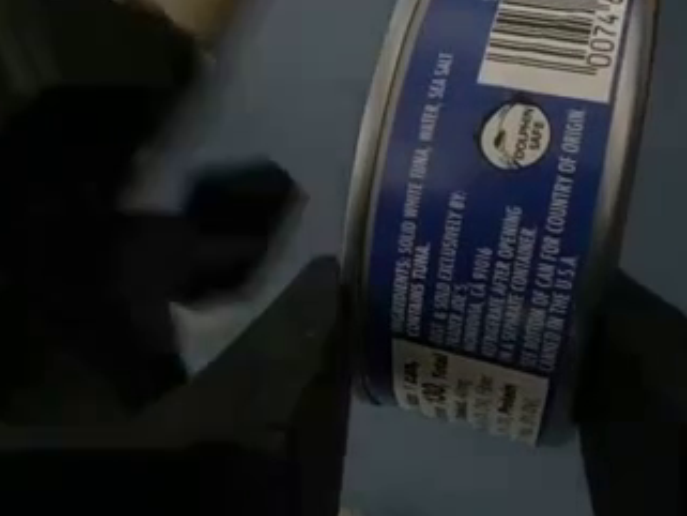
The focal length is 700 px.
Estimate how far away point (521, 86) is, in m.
0.095
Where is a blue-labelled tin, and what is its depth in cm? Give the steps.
Location: (499, 234)
Edge pixels: (356, 156), (625, 207)
Apparent span = √((625 − 356)² + (207 − 156)²) = 274 px
Actual span ≈ 3.7 cm
Depth = focal length × actual span / apparent span = 700 × 3.7 / 274 = 9.5 cm
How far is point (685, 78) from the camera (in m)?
0.325
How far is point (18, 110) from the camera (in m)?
0.190
